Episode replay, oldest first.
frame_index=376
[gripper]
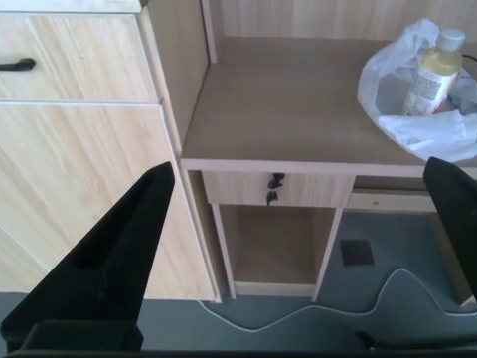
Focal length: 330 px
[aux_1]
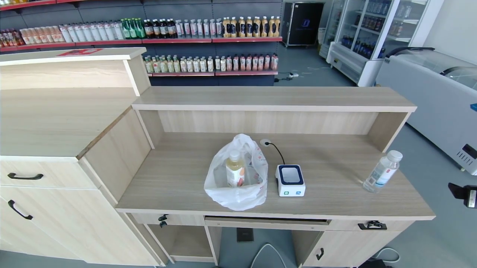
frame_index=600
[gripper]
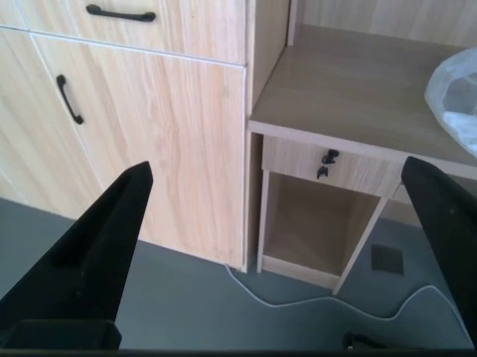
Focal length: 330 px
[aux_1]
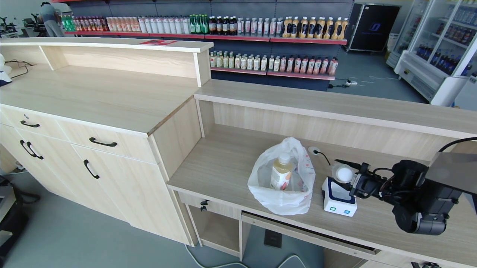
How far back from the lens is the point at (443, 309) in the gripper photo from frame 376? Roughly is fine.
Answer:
101 cm
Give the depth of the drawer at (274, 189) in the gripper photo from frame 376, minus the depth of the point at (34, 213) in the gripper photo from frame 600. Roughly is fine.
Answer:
-67 cm
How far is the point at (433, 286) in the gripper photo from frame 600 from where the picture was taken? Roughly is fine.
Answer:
109 cm
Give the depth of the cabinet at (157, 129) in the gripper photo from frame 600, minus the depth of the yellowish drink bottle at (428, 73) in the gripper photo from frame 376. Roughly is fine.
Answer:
20 cm
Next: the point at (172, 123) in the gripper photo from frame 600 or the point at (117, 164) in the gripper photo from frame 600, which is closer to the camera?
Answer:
The point at (172, 123) in the gripper photo from frame 600
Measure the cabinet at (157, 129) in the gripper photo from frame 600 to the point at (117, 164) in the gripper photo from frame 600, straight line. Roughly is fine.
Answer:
21 cm
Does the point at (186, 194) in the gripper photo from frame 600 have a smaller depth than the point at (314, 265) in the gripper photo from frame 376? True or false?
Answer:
True
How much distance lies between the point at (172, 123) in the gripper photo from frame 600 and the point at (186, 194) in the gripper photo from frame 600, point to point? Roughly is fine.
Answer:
23 cm
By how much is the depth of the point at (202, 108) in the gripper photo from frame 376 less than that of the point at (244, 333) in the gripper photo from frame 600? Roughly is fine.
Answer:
34 cm
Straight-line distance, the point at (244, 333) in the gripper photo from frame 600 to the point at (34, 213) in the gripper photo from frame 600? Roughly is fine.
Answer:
93 cm
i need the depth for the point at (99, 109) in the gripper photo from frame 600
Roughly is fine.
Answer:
73 cm
